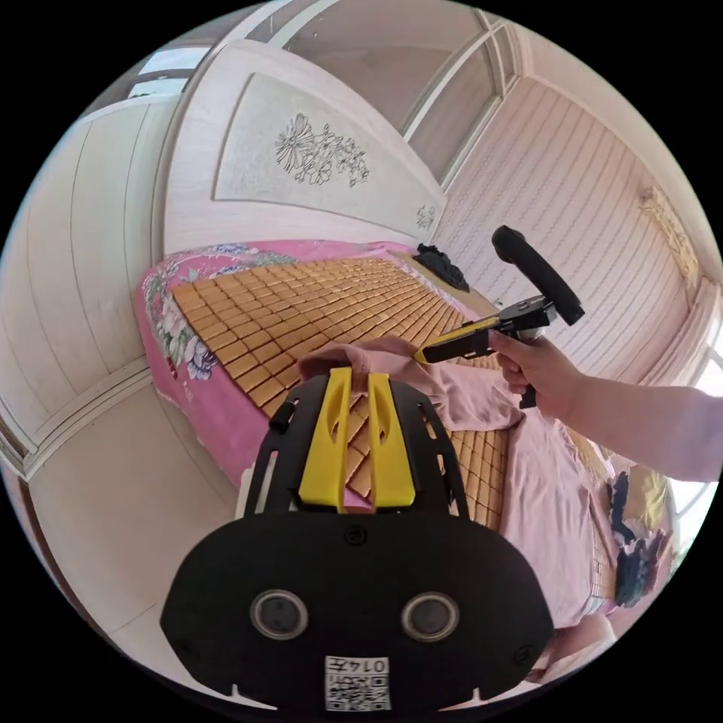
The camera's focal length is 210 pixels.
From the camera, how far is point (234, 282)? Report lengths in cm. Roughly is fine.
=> 36 cm
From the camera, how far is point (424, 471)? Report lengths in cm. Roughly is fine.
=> 7 cm
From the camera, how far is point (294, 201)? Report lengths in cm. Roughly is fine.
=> 54 cm
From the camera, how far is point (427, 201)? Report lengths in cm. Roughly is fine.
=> 129 cm
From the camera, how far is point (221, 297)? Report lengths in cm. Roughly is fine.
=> 32 cm
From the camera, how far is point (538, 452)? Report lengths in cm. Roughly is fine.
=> 43 cm
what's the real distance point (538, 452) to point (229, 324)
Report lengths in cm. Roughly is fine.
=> 75 cm
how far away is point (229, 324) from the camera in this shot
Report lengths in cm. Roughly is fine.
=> 29 cm
